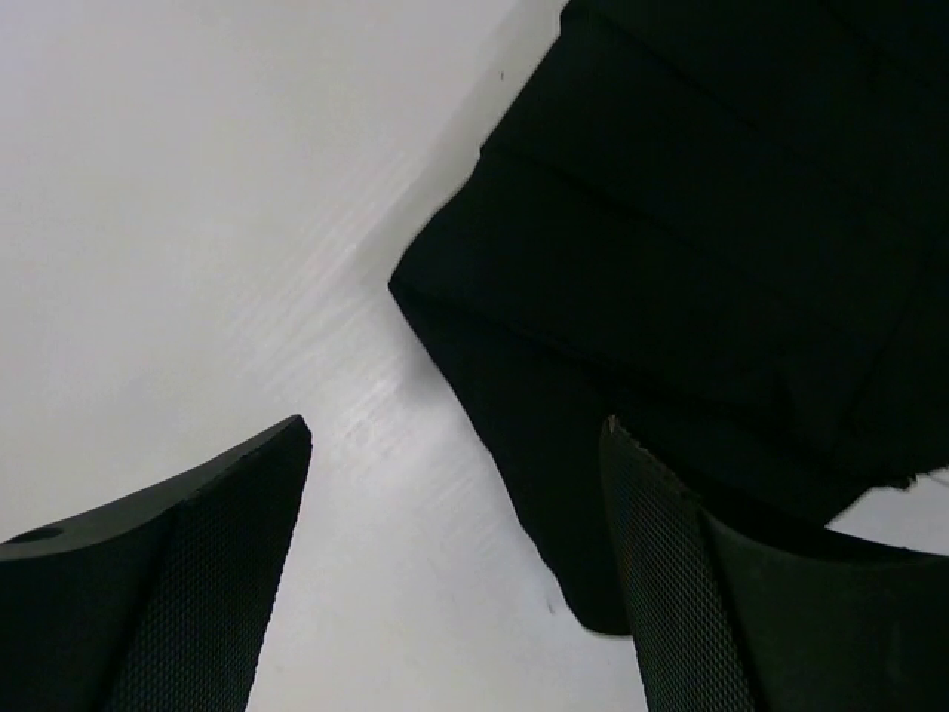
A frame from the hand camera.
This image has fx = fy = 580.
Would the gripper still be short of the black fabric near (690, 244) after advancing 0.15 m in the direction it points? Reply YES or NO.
NO.
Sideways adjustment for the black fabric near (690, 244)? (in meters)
0.082 m right.
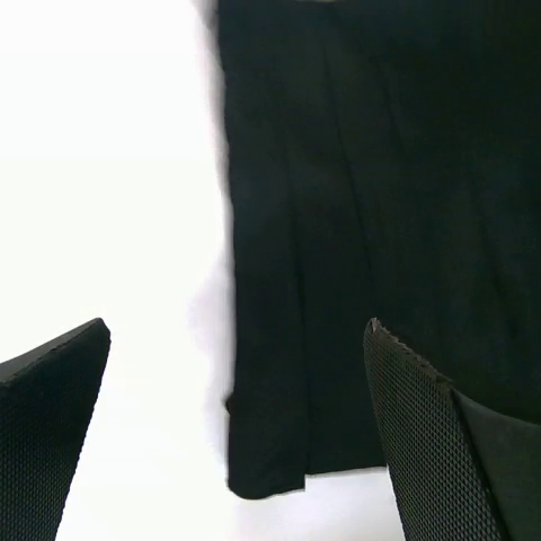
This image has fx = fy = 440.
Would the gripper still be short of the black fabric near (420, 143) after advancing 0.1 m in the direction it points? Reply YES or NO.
YES.
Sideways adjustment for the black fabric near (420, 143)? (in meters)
0.145 m right.
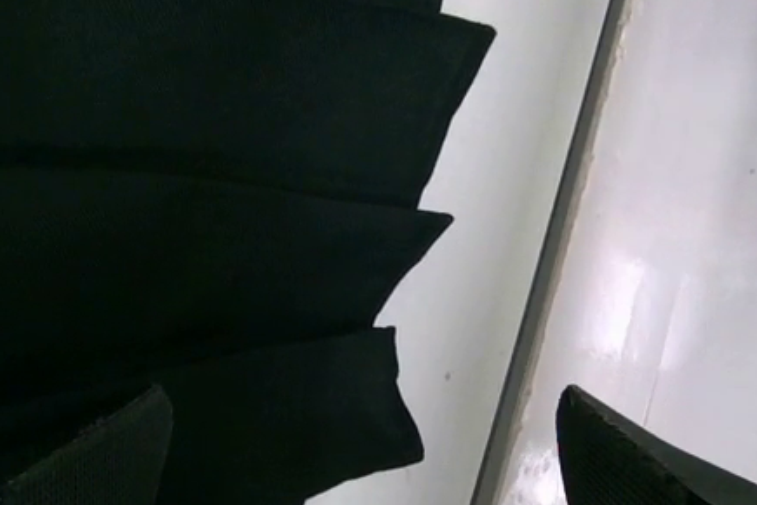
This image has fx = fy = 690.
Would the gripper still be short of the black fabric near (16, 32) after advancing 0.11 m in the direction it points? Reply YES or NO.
NO.
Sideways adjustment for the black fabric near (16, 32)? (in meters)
0.089 m left.
